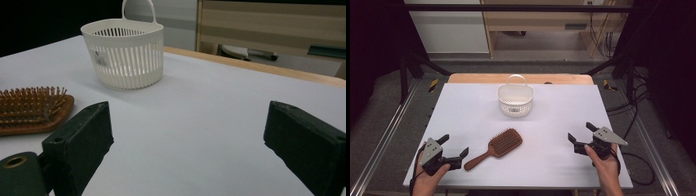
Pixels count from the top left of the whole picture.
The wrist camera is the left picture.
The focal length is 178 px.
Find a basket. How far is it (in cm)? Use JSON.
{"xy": [124, 53], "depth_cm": 28.7}
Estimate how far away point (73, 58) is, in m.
0.473
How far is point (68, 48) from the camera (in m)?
0.541
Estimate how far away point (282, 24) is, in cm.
117.5
